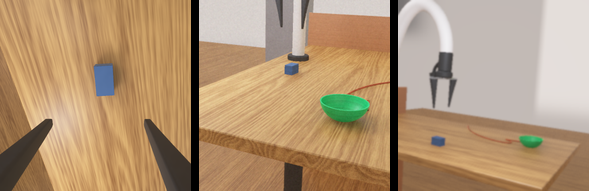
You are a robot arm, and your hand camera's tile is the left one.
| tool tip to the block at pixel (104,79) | 12.0 cm |
